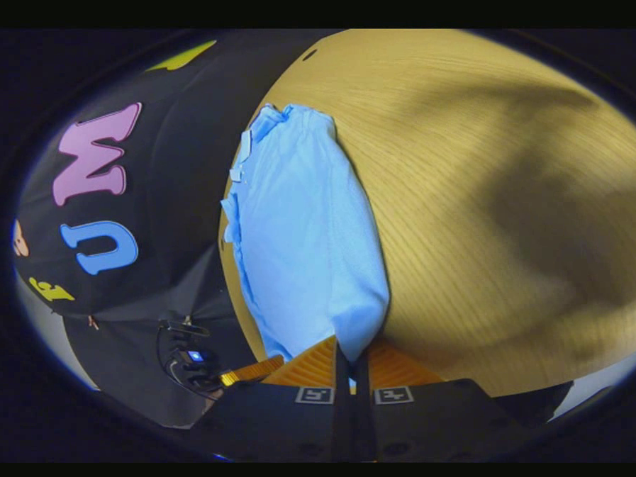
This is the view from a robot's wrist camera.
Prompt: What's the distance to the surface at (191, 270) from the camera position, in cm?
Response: 82.4 cm

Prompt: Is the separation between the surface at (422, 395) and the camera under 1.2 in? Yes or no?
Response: No

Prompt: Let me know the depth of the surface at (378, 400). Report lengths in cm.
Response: 5.4 cm

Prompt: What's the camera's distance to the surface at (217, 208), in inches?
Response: 30.6 in

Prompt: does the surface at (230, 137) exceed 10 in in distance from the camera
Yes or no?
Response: Yes

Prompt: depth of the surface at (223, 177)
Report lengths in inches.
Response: 26.3 in

